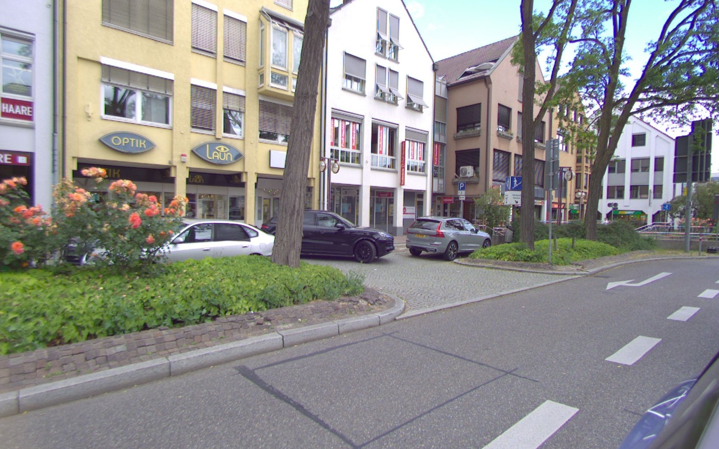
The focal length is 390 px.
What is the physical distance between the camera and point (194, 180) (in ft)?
61.8

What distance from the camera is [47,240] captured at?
15.9 feet

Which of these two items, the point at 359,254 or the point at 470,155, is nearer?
the point at 359,254

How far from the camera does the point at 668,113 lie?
66.1 ft

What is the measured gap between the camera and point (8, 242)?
15.4 ft

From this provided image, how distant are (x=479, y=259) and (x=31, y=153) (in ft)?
52.7

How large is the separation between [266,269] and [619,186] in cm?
5923

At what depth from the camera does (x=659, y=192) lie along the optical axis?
52.9 m

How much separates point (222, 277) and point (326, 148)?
1641cm

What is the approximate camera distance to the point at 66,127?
13.4m

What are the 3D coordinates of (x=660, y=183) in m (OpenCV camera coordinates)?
(37.69, -5.00, 49.69)

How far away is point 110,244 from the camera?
4791mm

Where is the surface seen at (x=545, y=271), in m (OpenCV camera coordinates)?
(5.45, 1.32, 11.54)

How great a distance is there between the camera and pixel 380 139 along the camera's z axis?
2446 centimetres

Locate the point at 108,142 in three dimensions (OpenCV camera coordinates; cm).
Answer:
(-944, -297, 1425)

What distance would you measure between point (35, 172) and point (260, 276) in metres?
12.2

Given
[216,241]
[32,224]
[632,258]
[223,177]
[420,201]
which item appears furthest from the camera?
[420,201]

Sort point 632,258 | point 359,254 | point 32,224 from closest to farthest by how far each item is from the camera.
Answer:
point 32,224 < point 359,254 < point 632,258

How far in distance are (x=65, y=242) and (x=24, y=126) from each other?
10557 mm

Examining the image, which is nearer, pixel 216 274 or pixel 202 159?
pixel 216 274

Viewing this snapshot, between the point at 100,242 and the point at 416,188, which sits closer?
the point at 100,242

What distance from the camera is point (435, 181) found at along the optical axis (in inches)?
1188

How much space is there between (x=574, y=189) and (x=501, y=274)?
3362 centimetres
